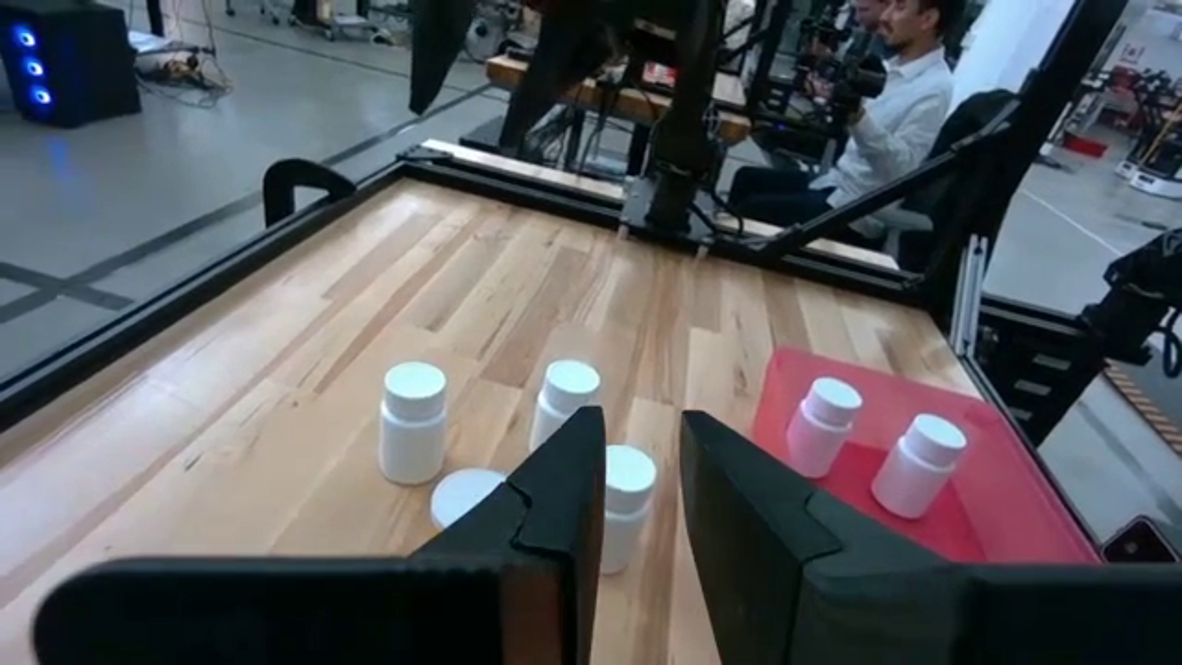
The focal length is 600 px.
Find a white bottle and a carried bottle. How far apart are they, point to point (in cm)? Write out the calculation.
White bottle: at (916, 470), depth ≈ 42.0 cm
Carried bottle: at (822, 418), depth ≈ 43.2 cm
Difference in the image plane ≈ 7.2 cm
Depth difference = 43.2 − 42.0 = 1.2 cm
Distance = √(difference in the image plane² + depth difference²) = √(7.2² + 1.2²) = 7.3 cm
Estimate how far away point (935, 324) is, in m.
0.761
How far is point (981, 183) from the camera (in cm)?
69.6
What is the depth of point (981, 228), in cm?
72.1
